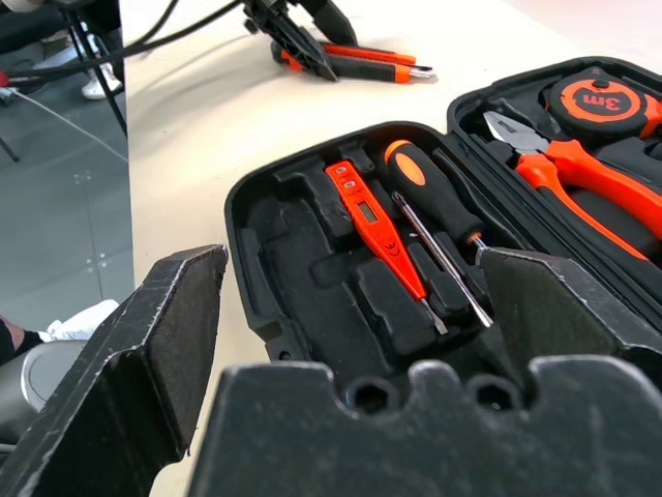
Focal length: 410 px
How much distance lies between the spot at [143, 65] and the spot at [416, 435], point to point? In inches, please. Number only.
18.3
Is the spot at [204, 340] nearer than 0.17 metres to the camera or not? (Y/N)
Y
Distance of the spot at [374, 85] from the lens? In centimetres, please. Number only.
34.3
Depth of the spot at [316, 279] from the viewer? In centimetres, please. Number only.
22.5
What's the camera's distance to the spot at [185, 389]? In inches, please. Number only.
2.8
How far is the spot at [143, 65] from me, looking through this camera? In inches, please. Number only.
16.4
